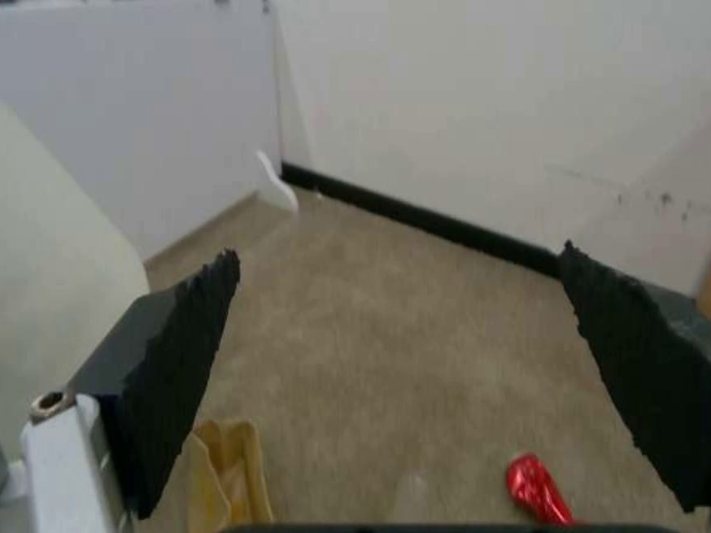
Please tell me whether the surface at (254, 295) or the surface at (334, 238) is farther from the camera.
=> the surface at (334, 238)
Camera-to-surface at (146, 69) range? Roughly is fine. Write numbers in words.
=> eighty-three centimetres
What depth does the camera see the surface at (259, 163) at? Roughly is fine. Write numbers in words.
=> one hundred sixteen centimetres
